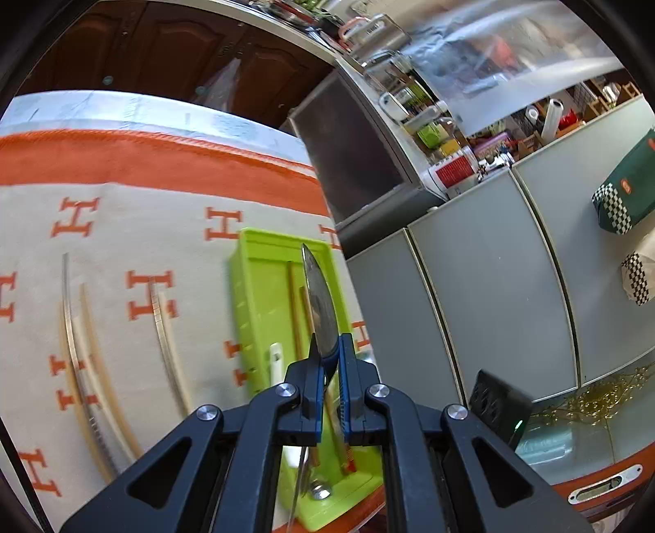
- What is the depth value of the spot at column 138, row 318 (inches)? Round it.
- 7 in
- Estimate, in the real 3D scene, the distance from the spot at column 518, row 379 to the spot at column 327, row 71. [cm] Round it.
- 116 cm
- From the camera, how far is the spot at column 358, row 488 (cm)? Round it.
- 21 cm
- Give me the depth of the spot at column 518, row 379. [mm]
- 442 mm
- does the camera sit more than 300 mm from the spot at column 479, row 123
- yes
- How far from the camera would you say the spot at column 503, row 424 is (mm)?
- 125 mm
